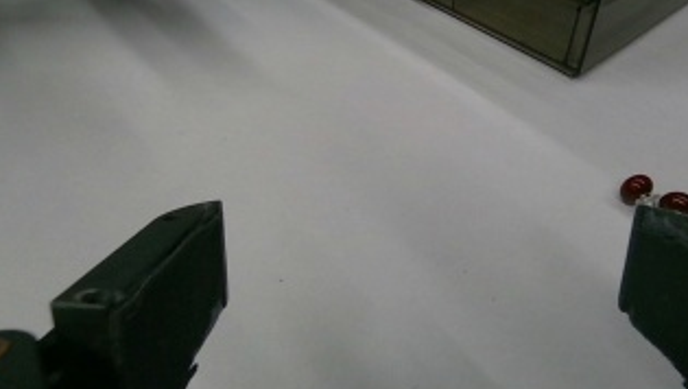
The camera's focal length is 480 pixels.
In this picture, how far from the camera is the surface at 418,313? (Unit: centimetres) 15.0 centimetres
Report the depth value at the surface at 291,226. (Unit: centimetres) 17.9 centimetres
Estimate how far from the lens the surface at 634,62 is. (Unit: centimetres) 21.2 centimetres
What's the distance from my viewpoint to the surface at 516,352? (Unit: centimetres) 13.7 centimetres
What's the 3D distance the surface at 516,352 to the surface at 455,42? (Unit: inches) 6.4 inches
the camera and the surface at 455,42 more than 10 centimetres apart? yes
